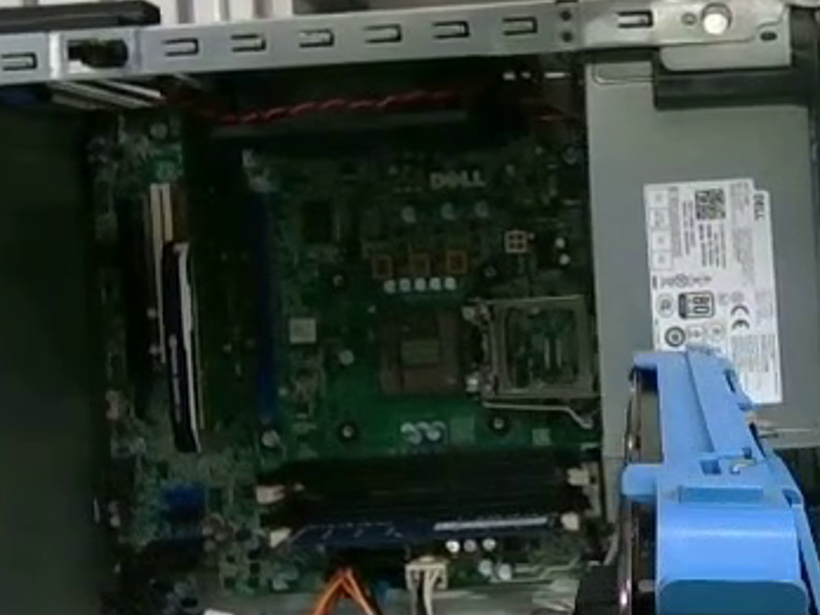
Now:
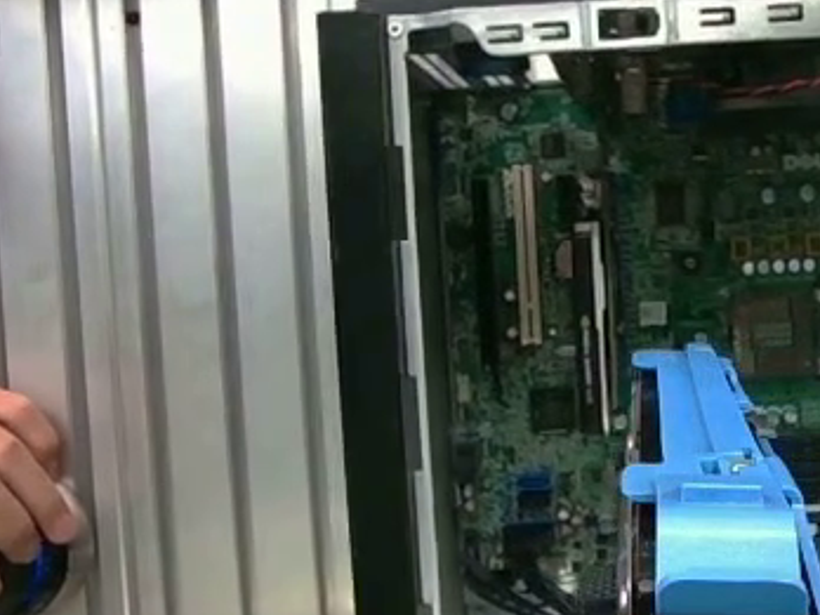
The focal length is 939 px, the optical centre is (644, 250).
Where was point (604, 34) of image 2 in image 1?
[73, 64]
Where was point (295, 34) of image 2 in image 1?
out of view
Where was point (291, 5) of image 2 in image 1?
out of view
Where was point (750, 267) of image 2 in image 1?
[391, 285]
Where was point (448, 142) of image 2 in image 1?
[100, 161]
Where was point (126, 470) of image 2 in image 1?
out of view
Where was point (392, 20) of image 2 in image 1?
out of view
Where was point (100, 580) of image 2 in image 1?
out of view
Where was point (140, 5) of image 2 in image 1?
out of view
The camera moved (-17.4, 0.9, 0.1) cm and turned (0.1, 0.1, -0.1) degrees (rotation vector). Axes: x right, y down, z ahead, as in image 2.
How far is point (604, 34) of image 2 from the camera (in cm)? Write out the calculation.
Same point in image 1: (73, 64)
Lens distortion: small
Corrected for the turn = (73, 64) rotated by (-0.1, -0.1, 0.1) degrees = (71, 65)
Shift in x = 71 - 604 = -533 px
Pixels from centre = 71 - 644 = -573 px
Depth = (focal length * move right - pixels from centre * move ahead) / shift = (939 * (-17.4) - (-573) * 0.1) / (-533) = (-16338.6 - (-57.3)) / (-533) = -16281.3 / (-533) = 30.5 cm
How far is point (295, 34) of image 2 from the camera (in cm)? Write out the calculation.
Same point in image 1: out of view, so can't triangulate
Estimated depth: about 47.3 cm
